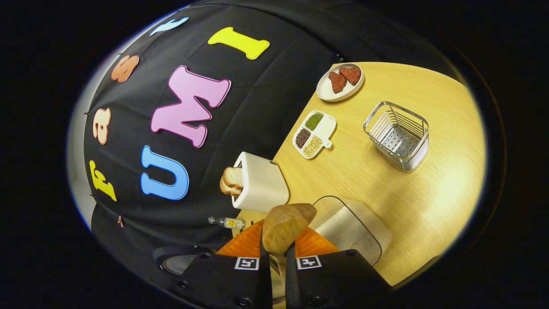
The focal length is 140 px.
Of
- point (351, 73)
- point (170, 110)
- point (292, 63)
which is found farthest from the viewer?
point (292, 63)

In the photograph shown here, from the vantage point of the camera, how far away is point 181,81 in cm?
44.1

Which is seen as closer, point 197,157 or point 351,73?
point 351,73

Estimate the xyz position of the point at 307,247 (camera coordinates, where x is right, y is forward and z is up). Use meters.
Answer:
(0.023, 0.075, -0.072)

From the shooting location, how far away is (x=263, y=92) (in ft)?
1.91

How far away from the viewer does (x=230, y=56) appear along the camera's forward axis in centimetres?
47.0

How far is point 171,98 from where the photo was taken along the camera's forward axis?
45.2 centimetres

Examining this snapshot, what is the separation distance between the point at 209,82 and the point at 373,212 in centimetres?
74.1

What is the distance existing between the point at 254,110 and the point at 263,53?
0.34m

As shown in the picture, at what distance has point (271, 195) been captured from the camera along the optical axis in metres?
0.38

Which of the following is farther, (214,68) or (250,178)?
(214,68)

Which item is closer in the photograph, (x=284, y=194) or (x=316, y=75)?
(x=284, y=194)

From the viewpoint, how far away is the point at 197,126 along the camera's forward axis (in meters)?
0.55

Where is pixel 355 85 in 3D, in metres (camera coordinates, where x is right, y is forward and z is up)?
(0.238, 0.317, 0.230)

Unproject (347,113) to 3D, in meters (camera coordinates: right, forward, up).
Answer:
(0.213, 0.357, 0.137)

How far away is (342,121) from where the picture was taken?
36.6cm

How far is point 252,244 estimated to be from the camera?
0.08 m

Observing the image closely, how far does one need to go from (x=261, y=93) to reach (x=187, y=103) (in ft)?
1.12

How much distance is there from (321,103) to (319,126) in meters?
0.12

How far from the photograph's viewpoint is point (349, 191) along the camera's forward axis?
27.9cm

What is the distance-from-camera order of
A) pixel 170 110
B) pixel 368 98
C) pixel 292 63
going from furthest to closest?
pixel 292 63, pixel 170 110, pixel 368 98

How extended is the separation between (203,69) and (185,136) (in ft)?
1.17

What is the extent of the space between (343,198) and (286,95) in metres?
0.56
